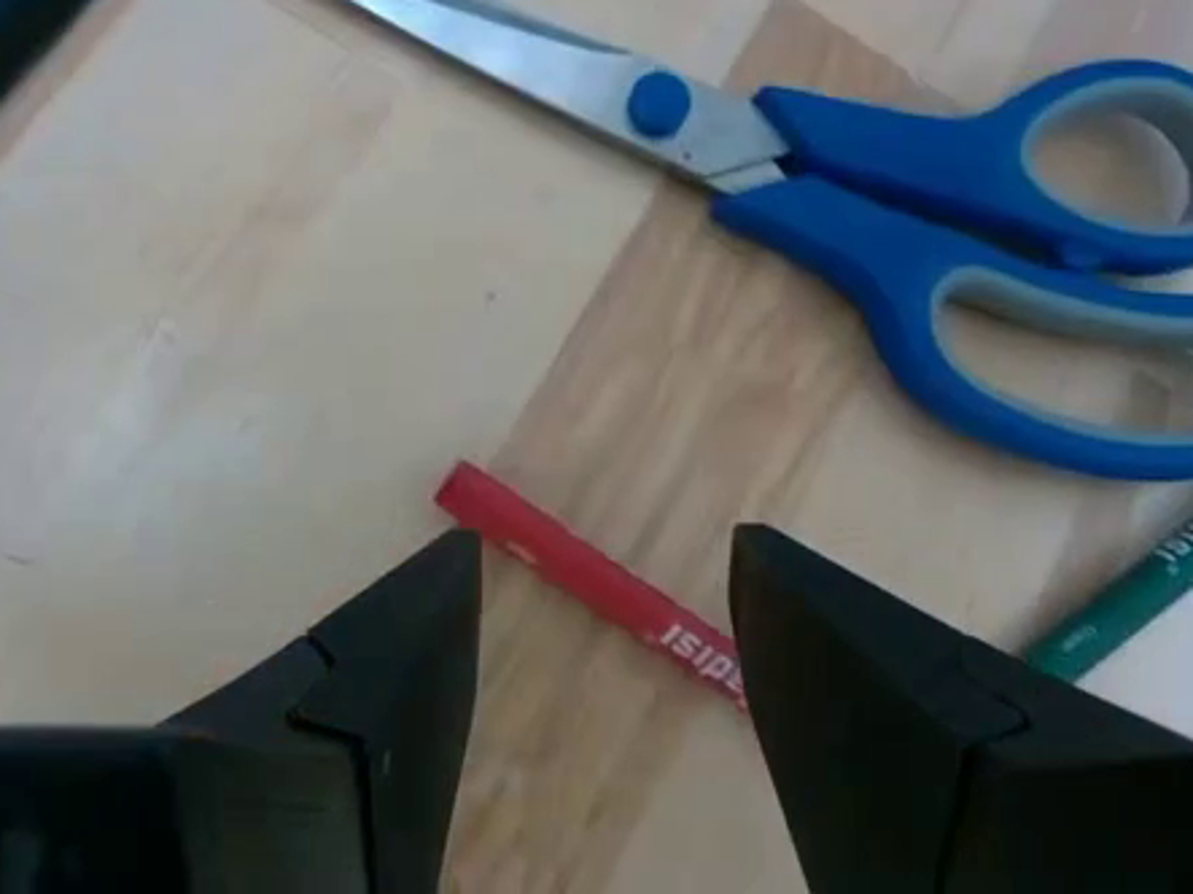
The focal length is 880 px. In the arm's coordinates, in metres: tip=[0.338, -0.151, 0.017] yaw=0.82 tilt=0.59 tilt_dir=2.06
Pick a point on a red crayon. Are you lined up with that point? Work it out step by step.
Red crayon: at (593, 588)
Spot straight below the gripper: (573, 574)
Error right in the picture ≈ 0.003 m
Error up in the picture ≈ -0.002 m
Picture right, in the arm's axes = (cos(yaw), sin(yaw)) = (cos(0.82), sin(0.82)) = (0.682, 0.731)
Picture up, in the arm's axes = (-sin(yaw), cos(yaw)) = (-0.731, 0.682)
Move = error right × picture right + error up × picture up = 0.003 × (0.682, 0.731) + (-0.002) × (-0.731, 0.682) = (0.004, 0.001) m
Target = tip + move = (0.338, -0.151) + (0.004, 0.001) = (0.342, -0.150) m
Distance to move = √(0.004² + 0.001²) = 0.004 m
Lined up (within 0.02 m)? 0.004 < 0.02, so yes
